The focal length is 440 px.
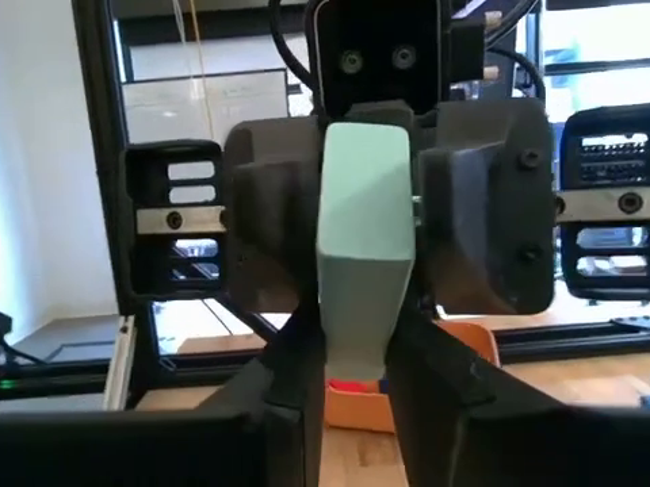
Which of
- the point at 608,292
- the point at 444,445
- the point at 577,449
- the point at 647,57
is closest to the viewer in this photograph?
the point at 577,449

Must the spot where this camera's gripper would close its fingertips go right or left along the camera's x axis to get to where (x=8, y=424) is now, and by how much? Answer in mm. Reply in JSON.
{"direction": "left", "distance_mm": 34}

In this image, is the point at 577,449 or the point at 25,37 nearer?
the point at 577,449

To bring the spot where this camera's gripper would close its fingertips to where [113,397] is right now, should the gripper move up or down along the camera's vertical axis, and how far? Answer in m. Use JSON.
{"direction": "down", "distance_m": 0.165}

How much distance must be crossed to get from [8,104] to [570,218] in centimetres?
347.5

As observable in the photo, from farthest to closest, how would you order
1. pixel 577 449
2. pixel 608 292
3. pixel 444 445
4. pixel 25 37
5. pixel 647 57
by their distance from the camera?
pixel 647 57, pixel 25 37, pixel 608 292, pixel 444 445, pixel 577 449

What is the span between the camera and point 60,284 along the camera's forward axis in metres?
3.045

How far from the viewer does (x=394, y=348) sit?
87 mm

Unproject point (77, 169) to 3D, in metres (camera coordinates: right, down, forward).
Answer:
(-1.674, -0.499, 2.930)

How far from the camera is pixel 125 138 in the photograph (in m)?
0.548

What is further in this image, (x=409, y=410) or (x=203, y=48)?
(x=203, y=48)

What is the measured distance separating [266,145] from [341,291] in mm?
62

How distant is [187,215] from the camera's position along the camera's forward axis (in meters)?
0.151

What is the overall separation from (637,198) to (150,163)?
0.521ft

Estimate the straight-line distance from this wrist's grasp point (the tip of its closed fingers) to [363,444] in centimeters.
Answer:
39.6

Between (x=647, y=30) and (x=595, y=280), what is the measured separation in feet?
12.860

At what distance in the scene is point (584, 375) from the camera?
1.855 ft

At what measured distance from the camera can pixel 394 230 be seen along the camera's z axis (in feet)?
0.236

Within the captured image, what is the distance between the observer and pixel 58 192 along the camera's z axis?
2.940 m

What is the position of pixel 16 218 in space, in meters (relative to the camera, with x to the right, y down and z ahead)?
(-2.008, -0.163, 2.803)

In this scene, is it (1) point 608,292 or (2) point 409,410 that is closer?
(2) point 409,410

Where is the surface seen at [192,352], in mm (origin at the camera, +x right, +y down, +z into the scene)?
(-203, 167, 669)

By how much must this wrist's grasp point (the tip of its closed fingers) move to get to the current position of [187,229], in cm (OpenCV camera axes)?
(-5.6, -2.4, 4.1)

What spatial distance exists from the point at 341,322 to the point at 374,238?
0.023 metres

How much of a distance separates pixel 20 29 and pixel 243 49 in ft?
4.703

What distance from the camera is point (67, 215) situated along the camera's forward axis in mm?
2972

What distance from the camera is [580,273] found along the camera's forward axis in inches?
5.48
